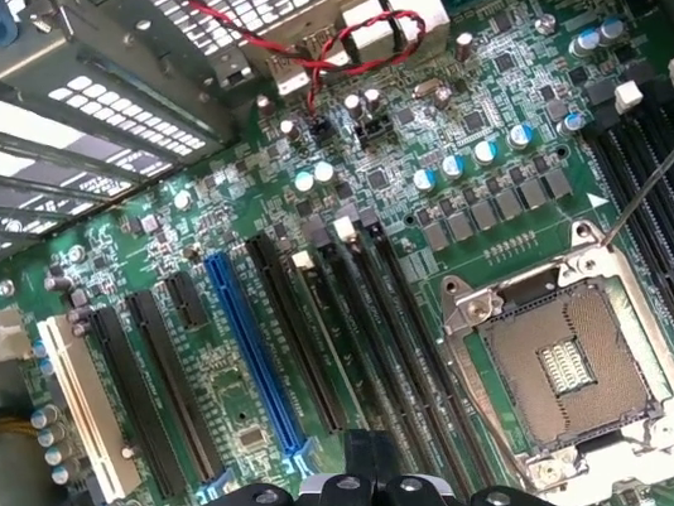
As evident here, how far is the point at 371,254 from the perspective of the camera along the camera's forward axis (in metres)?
0.212

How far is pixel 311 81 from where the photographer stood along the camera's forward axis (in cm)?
20.4

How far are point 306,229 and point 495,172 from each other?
82 millimetres

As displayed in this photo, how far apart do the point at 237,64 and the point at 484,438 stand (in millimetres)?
181

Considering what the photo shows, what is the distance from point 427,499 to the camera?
0.094 meters

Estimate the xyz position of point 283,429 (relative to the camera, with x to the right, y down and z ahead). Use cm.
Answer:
(-2.3, 7.4, 20.8)

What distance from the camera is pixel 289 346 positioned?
8.16 inches

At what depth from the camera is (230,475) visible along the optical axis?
0.719 feet

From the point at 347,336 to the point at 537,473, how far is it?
94 millimetres

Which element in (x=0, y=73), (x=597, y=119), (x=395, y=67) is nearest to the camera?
(x=0, y=73)

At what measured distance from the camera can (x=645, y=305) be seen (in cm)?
19.6

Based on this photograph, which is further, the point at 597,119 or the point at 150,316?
the point at 150,316

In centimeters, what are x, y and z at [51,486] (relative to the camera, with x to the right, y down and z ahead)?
(-13.5, 11.1, 22.9)

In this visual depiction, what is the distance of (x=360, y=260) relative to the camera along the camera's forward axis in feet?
0.680

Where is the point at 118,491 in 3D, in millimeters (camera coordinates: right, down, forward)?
(-95, 104, 212)

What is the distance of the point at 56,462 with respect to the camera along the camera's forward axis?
22.3 centimetres

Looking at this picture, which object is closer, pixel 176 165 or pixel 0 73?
pixel 0 73

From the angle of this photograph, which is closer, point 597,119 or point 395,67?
point 597,119

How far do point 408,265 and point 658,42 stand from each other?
0.433 feet

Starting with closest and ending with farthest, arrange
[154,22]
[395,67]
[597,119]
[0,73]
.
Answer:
[0,73] < [154,22] < [597,119] < [395,67]

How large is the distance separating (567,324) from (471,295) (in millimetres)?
40

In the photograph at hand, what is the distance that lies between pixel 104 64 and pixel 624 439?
225 mm

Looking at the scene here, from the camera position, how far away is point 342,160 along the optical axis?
21.5 cm
